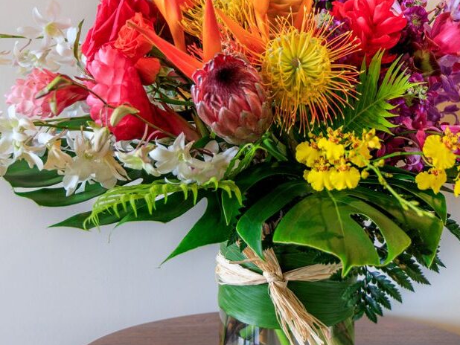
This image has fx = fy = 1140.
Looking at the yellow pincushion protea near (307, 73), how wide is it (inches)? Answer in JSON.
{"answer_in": 4.4}

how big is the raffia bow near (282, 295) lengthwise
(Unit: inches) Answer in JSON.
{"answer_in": 6.3}

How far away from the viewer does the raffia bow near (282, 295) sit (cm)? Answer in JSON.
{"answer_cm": 124.9}

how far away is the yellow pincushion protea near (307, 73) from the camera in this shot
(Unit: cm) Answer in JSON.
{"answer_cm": 114.9}

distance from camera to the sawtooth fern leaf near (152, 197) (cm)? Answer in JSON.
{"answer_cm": 110.4}

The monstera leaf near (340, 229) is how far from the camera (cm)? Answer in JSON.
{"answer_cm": 113.8}

